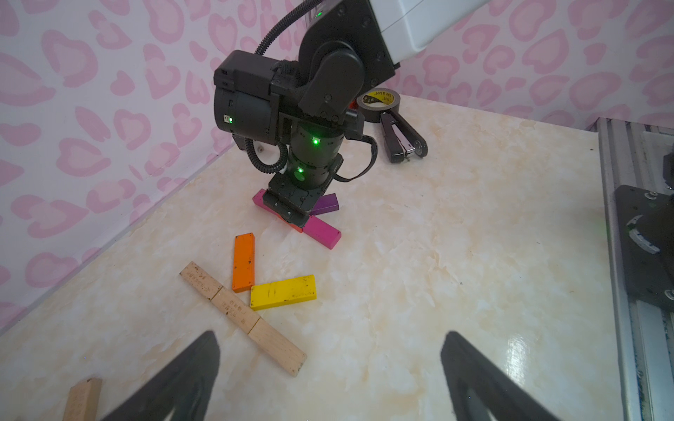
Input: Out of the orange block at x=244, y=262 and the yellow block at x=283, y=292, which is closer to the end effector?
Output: the yellow block
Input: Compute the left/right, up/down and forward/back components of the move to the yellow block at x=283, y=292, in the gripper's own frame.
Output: left by 6.5 cm, then down by 15.6 cm, then forward by 18.1 cm
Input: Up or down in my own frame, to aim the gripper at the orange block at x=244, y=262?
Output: down
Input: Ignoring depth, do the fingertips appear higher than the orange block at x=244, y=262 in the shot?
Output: no
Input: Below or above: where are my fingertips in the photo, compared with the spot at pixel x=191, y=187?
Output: below
